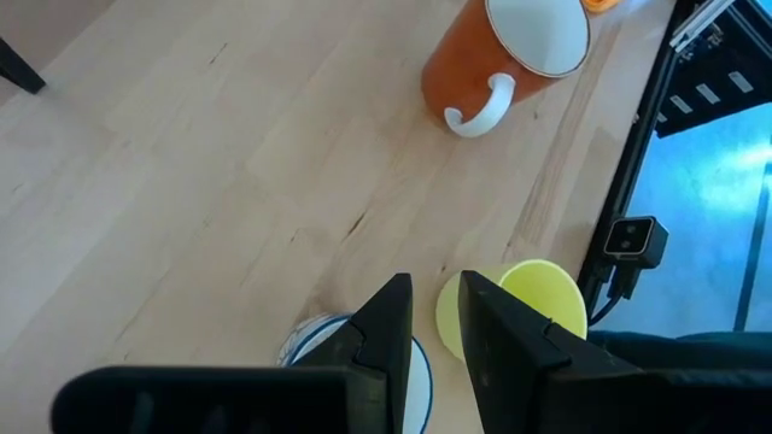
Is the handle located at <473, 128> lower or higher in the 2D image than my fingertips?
higher
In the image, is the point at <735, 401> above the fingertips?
no
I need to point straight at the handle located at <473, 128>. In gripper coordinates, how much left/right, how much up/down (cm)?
5.1 right / 2.1 up
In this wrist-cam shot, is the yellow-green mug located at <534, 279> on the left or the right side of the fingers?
right
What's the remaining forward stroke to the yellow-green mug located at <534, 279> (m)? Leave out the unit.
0.163
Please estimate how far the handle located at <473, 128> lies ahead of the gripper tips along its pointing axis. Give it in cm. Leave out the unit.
19.9
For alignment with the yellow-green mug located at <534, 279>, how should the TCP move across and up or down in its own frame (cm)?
9.8 right / 8.4 down
